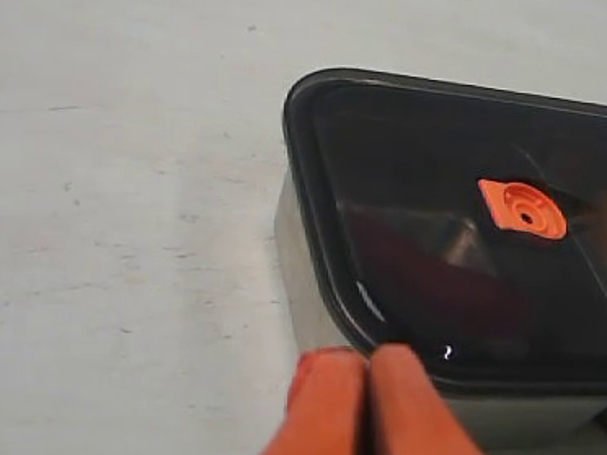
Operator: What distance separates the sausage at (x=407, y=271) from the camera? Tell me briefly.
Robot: Around 26.2 cm.
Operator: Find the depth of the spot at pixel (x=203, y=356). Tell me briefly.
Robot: 29.7 cm.
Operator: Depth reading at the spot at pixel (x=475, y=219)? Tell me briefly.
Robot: Close to 29.3 cm.
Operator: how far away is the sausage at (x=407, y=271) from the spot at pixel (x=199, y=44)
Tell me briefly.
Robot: Around 22.2 cm, point to point.
